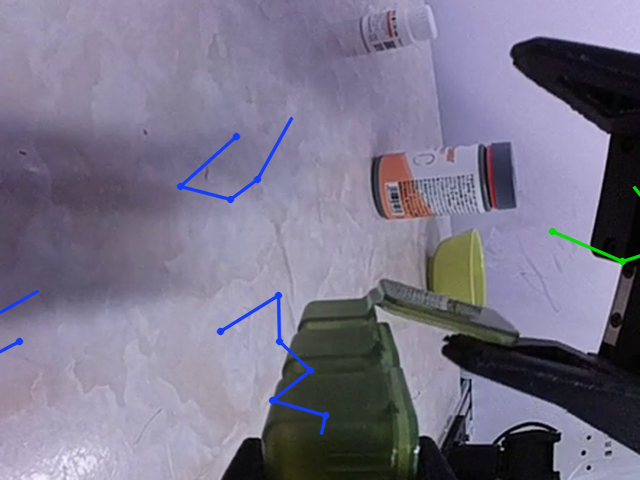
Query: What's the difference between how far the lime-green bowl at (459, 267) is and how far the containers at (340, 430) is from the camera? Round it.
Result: 44 centimetres
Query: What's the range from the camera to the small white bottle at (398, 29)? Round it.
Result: 39 centimetres
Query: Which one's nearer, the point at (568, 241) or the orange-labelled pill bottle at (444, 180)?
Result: the orange-labelled pill bottle at (444, 180)
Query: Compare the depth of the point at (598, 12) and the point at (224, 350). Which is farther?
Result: the point at (598, 12)
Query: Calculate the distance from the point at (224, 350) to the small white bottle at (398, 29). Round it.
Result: 30 centimetres
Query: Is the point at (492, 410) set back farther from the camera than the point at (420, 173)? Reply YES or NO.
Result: YES
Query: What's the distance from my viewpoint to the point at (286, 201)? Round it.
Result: 26 centimetres
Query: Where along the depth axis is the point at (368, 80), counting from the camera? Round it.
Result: 40 centimetres
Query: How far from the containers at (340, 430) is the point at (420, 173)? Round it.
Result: 32 centimetres
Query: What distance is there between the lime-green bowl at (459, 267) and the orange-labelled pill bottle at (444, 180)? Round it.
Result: 17 centimetres
